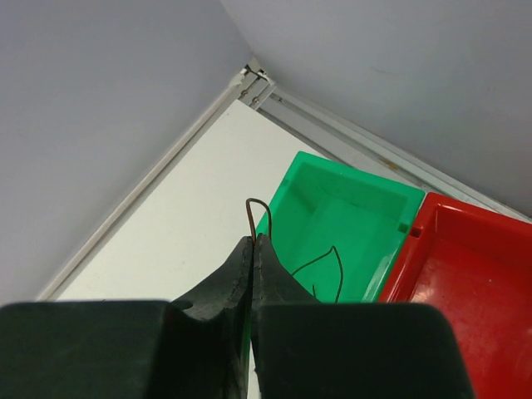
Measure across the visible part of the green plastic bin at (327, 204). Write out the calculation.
Actual size ~ 11.8 cm
Edge pixels: (271, 200), (395, 256)
Size in pixels = sqrt((395 - 271)**2 + (256 - 200)**2) = 136 px
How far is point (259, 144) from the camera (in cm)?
44.8
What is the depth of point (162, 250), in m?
0.44
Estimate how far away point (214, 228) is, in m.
0.42
